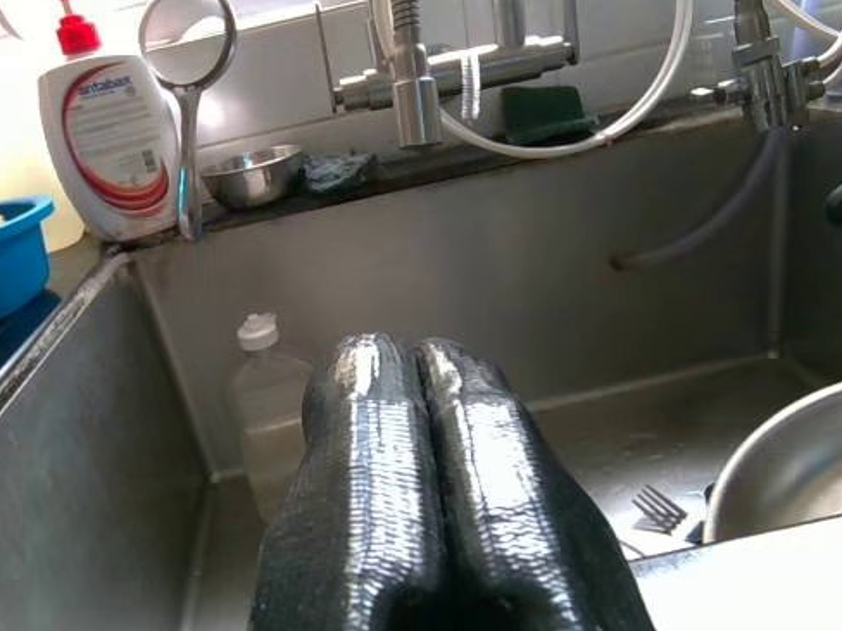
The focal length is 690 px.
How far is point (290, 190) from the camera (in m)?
0.54
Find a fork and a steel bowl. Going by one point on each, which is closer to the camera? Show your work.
Fork: pixel (659, 509), depth ≈ 48.8 cm
Steel bowl: pixel (820, 454), depth ≈ 31.3 cm
Depths: 31.3 < 48.8
Answer: steel bowl
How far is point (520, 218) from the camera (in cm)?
55.5
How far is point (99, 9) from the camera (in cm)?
50.8
